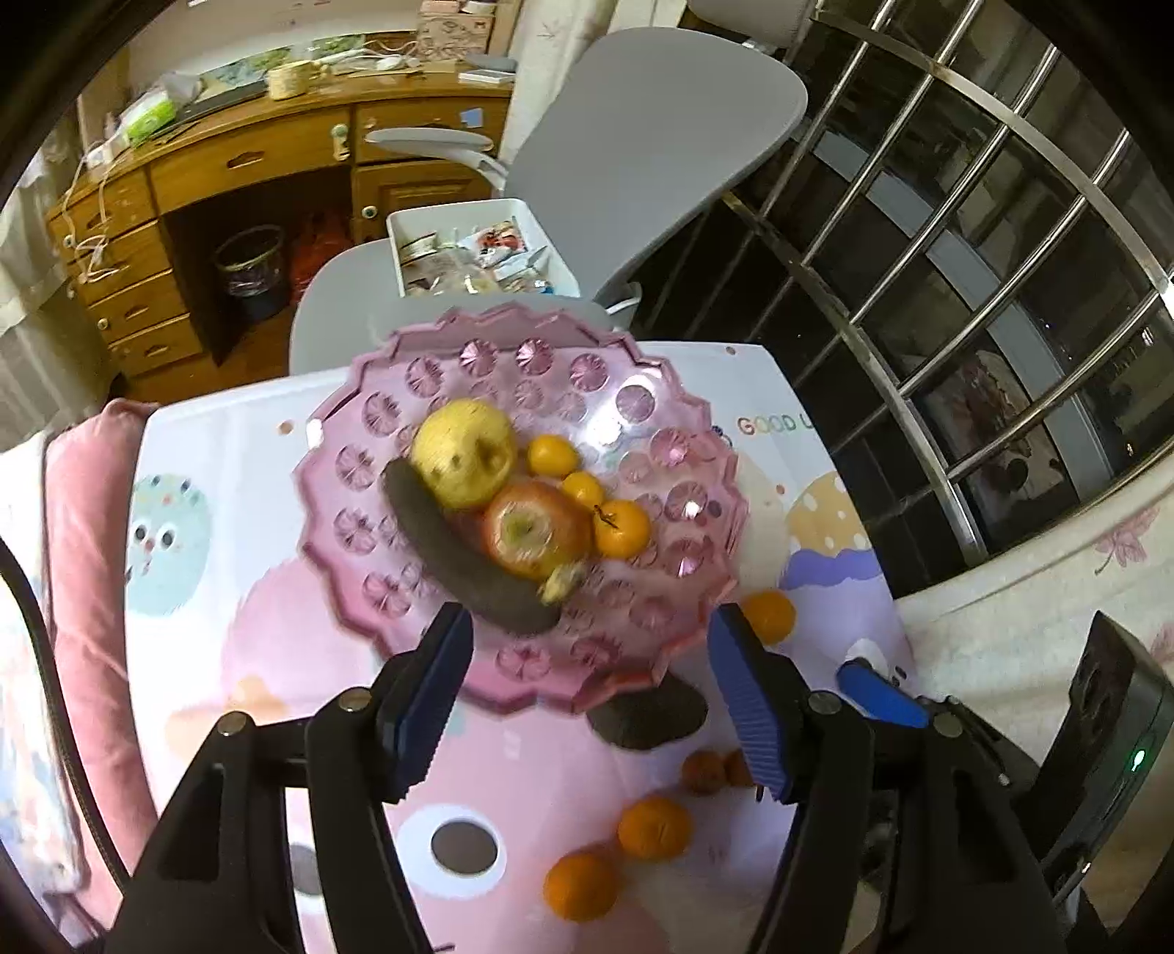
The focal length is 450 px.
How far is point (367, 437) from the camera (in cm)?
26.6
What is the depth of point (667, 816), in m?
0.217
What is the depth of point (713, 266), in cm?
69.9
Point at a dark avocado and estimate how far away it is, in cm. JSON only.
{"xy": [650, 714], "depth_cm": 22.7}
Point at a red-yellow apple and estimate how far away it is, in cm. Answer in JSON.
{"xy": [536, 529], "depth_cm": 25.5}
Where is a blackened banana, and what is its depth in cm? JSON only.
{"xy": [463, 558], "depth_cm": 24.7}
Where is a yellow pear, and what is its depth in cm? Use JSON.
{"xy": [463, 452], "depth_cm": 25.8}
